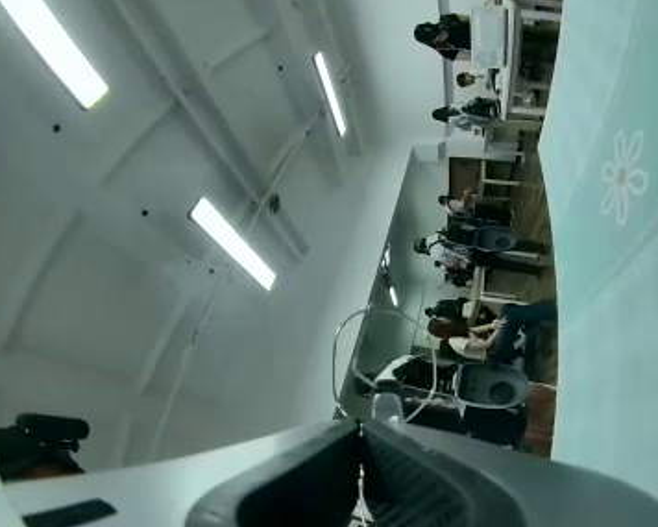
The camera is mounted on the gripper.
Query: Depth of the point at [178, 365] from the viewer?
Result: 292.9 cm
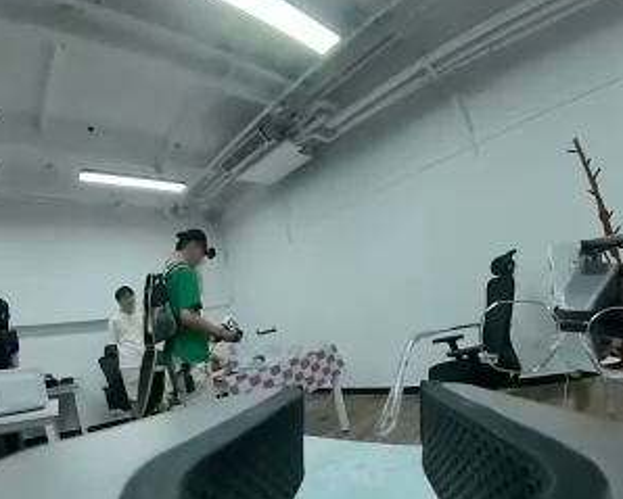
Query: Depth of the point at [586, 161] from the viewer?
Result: 154.5 cm
